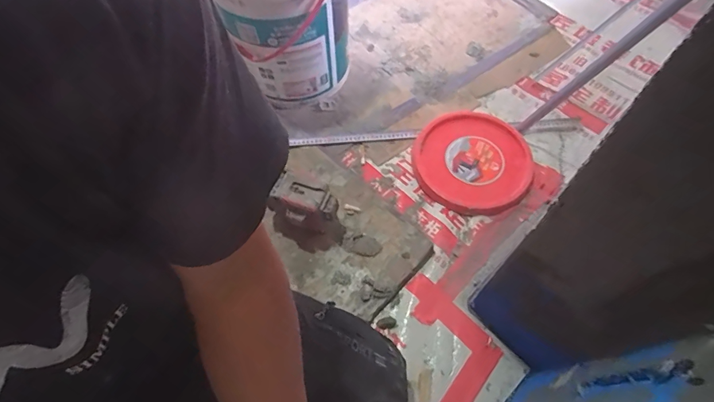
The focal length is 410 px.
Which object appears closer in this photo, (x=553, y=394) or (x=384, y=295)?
(x=553, y=394)

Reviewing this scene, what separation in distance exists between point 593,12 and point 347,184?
41.23 inches

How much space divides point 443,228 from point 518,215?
17.5cm

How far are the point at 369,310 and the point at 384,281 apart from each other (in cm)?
6.3

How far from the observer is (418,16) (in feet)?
4.113

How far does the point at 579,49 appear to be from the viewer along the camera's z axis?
1.135 metres

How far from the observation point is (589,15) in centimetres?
132.0

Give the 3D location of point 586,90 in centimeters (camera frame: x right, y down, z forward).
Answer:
(59.1, -28.5, 104.9)

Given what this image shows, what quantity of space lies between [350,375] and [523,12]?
118.6 centimetres

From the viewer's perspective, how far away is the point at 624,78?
109.8 centimetres

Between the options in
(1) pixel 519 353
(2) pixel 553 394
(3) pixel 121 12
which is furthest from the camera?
(1) pixel 519 353

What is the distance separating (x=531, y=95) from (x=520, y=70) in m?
0.099

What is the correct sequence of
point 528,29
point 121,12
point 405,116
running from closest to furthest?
1. point 121,12
2. point 405,116
3. point 528,29

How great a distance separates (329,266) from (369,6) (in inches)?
35.68

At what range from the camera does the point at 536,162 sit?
0.969 m

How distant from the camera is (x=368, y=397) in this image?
562 mm

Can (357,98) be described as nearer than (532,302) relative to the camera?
No

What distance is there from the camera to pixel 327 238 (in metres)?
0.861

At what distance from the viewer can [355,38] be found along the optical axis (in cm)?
118.9

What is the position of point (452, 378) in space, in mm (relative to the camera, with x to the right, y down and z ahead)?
(171, 316, 726)

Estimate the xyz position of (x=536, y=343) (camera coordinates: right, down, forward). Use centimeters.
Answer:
(29.7, 23.5, 67.0)

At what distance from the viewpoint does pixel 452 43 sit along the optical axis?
1.211 m
